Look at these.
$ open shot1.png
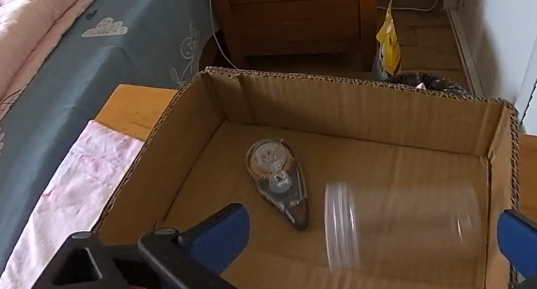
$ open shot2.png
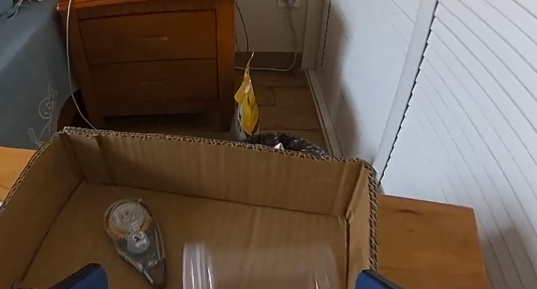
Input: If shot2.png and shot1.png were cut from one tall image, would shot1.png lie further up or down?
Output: down
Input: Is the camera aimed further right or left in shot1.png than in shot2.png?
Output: left
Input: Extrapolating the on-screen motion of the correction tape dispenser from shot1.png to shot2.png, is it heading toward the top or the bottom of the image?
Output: the bottom
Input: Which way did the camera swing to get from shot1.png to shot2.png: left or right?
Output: right
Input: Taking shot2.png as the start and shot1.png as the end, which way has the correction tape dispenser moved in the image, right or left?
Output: right
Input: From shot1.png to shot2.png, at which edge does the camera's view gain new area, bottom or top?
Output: top
